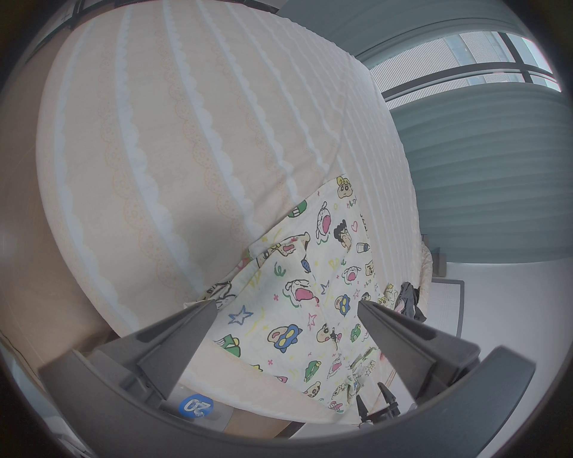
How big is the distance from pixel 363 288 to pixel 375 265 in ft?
0.30

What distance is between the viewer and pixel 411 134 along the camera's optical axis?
0.96 metres

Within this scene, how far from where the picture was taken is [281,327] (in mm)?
174

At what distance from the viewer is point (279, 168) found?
0.20 m

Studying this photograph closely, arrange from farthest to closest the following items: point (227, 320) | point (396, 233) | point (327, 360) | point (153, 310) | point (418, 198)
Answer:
point (418, 198) > point (396, 233) > point (327, 360) > point (227, 320) > point (153, 310)

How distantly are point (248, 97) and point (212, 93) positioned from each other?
0.05m

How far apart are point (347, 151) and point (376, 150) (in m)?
0.23

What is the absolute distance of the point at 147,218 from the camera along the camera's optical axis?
0.11 metres

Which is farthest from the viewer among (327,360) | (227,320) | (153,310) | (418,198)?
(418,198)

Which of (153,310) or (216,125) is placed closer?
(153,310)

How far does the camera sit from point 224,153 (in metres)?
0.15

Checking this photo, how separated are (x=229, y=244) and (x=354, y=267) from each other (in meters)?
0.26

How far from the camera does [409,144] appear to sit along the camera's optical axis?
1017 mm

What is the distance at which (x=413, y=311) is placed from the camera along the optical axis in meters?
0.52

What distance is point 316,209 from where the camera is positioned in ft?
0.76

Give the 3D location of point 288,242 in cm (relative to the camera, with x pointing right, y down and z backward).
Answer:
(0.3, 1.6, -19.3)

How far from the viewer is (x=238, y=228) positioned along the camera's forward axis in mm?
159

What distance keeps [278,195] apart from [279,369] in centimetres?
24.3

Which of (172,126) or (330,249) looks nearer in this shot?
(172,126)

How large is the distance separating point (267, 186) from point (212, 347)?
192mm

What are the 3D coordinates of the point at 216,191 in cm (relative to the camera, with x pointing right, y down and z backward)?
(-6.9, -3.8, -14.5)

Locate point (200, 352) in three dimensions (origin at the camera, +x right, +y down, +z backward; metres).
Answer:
(-0.088, 0.127, -0.121)

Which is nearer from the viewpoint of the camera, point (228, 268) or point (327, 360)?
point (228, 268)
